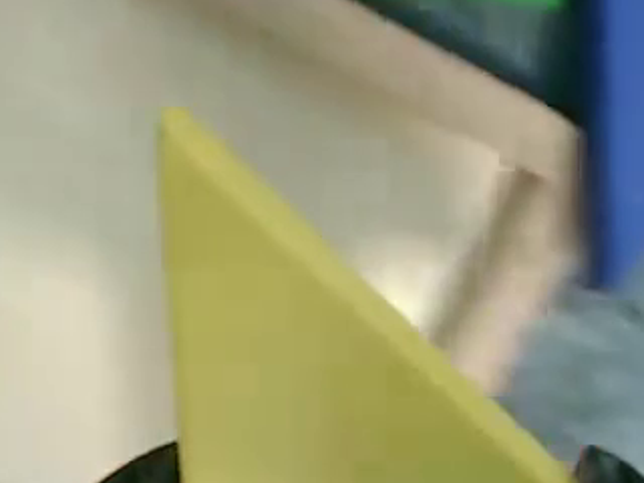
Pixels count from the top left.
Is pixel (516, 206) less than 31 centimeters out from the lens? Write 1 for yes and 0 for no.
1

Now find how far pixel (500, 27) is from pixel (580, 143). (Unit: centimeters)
2.2 centimeters.

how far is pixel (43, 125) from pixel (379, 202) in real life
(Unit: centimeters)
5.4 centimeters.

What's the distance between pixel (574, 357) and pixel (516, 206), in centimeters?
3.0 centimeters.

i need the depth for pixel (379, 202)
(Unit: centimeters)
14.7 centimeters.

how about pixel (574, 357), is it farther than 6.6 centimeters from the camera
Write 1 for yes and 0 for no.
1

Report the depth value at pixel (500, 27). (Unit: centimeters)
14.3 centimeters.

